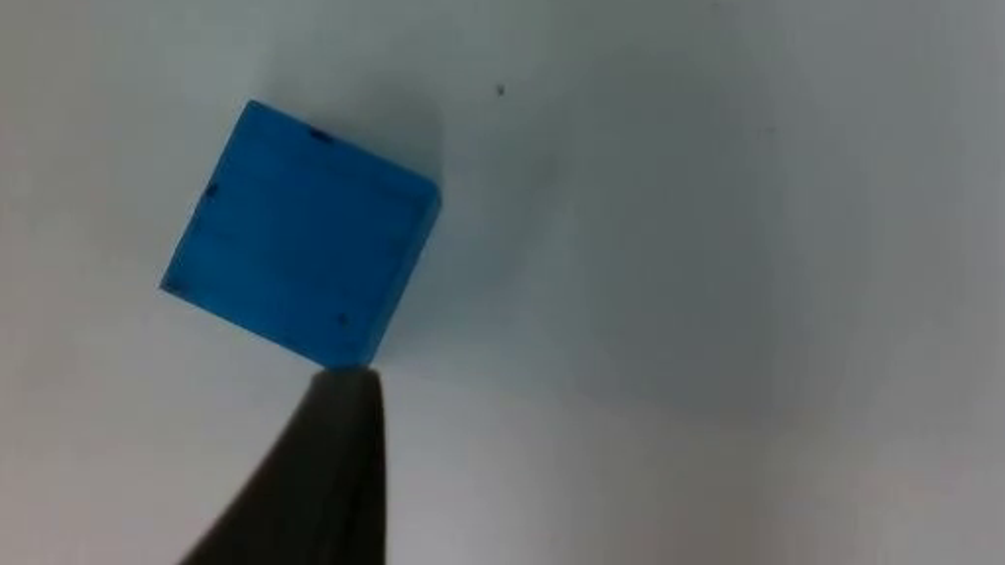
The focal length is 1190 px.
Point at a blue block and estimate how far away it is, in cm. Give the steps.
Location: (307, 231)
Opposite edges: (259, 335), (348, 144)
Size in the image = sqrt((348 - 259)^2 + (335 - 144)^2) = 211 px
Real size: about 4.9 cm
Distance = focal length * real size / size in the image = 1190 * 4.9 / 211 = 27.6 cm
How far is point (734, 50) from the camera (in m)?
0.331
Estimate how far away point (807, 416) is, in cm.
31.6
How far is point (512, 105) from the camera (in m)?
0.332
